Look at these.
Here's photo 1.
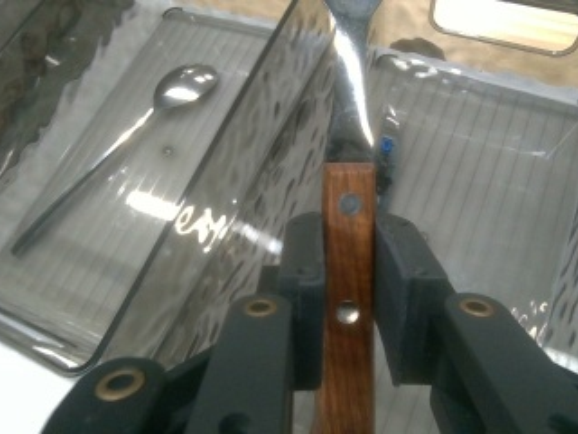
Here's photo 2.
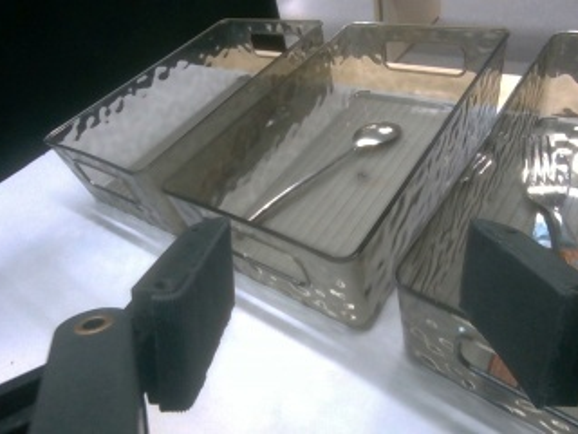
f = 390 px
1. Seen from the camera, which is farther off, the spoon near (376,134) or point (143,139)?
point (143,139)
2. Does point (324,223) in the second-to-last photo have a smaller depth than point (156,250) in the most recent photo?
yes
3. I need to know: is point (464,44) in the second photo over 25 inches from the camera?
no
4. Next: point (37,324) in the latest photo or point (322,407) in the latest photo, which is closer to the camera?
point (322,407) in the latest photo
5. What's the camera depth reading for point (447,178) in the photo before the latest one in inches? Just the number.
9.4
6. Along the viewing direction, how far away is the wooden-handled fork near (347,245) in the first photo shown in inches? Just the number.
3.3
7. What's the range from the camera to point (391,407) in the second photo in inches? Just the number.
8.3
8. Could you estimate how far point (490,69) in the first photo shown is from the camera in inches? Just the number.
10.0
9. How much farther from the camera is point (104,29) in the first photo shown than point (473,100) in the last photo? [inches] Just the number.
1.8
